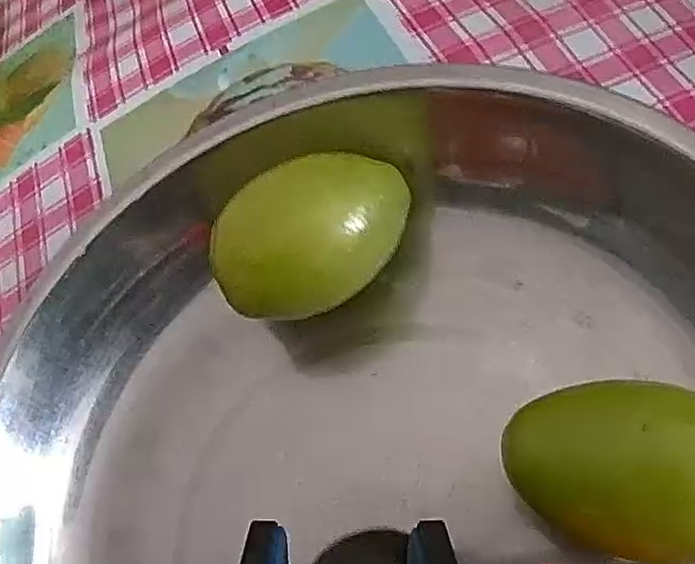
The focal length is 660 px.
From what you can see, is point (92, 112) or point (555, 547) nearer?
point (555, 547)

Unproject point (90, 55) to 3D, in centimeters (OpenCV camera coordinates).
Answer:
(-11.8, -10.9, 27.7)

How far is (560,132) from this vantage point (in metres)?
0.153

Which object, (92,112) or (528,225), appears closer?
(528,225)

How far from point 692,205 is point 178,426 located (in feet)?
0.475

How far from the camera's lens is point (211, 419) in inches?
6.84

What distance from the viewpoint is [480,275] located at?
0.169 metres

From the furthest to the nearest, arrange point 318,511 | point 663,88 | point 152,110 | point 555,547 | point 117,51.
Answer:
point 117,51
point 152,110
point 663,88
point 318,511
point 555,547

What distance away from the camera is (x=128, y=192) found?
0.176 meters

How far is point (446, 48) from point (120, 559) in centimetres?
18.8

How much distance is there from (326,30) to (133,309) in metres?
0.123

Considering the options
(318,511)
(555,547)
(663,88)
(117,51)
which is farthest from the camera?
(117,51)

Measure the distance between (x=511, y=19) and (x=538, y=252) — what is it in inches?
3.70

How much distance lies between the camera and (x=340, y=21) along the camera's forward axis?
23.0cm

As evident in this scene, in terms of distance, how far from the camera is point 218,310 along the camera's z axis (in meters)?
0.186

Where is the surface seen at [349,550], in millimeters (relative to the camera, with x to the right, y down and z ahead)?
(0, 56, 129)

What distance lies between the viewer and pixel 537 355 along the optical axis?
155 mm

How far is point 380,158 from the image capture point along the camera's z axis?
0.177 meters

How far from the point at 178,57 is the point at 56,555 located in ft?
0.623

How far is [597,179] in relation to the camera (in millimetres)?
153

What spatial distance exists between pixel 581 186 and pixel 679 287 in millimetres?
35

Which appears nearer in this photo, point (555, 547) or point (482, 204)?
point (555, 547)

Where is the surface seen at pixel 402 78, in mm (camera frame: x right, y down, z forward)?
(14, -54, 167)
